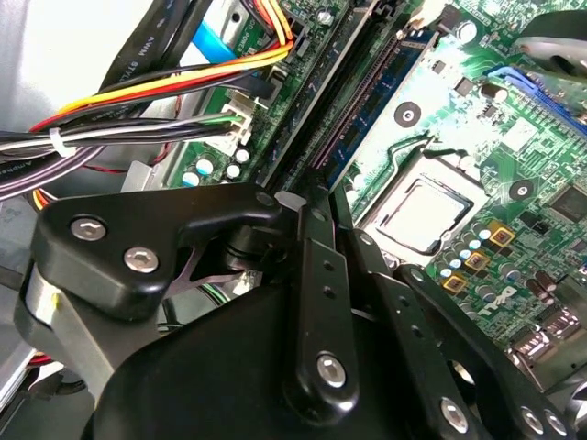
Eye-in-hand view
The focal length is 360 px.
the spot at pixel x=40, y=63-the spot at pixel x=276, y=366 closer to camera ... the spot at pixel x=276, y=366
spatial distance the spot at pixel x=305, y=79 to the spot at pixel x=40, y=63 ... 12.8 centimeters
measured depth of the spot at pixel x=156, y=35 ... 9.9 centimeters
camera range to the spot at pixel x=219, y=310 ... 7.9 centimeters
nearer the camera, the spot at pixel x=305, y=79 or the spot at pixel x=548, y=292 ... the spot at pixel x=305, y=79
